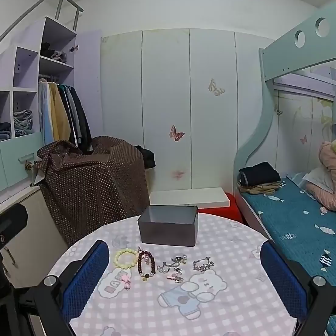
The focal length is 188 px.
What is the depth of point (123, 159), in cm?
99.1
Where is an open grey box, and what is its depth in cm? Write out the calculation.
Location: (168, 228)
Edge pixels: (138, 224), (198, 226)
Size in the image = √((198 − 138)² + (226 − 224)²) = 60 px
True size ≈ 14.8 cm
Distance = focal length × true size / size in the image = 188 × 14.8 / 60 = 46.4 cm
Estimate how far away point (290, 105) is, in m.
1.40
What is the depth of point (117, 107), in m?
1.39
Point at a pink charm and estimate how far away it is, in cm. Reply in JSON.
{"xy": [125, 279], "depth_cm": 34.5}
